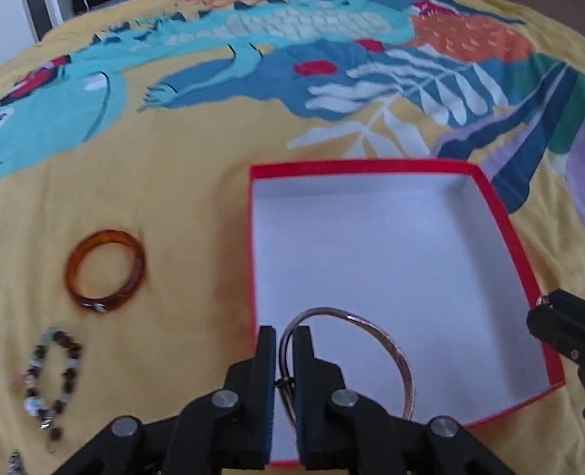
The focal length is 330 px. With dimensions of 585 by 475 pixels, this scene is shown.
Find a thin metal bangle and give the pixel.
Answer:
[387, 341]

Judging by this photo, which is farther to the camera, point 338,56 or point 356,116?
point 338,56

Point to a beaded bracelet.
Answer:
[54,378]

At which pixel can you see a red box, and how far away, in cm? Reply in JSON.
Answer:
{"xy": [509, 233], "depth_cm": 22.3}

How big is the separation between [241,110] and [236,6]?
0.512m

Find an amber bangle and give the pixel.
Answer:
(105, 271)

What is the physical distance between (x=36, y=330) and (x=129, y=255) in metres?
0.108

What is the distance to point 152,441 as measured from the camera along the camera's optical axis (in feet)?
0.194

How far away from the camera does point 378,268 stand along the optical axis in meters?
0.241

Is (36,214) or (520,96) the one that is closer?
(36,214)

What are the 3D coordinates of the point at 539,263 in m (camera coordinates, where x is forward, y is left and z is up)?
(0.235, -0.229, -0.021)

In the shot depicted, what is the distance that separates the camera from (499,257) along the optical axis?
0.231 m

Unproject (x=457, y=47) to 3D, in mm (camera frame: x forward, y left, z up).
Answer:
(458, -299, 345)

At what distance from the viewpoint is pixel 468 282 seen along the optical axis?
9.21 inches

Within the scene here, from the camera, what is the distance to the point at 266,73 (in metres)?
0.403

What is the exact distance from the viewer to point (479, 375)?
0.631ft

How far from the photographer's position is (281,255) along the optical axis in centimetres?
24.4

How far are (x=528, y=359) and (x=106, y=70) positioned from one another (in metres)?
0.694

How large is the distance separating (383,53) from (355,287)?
425 millimetres

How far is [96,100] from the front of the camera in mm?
391
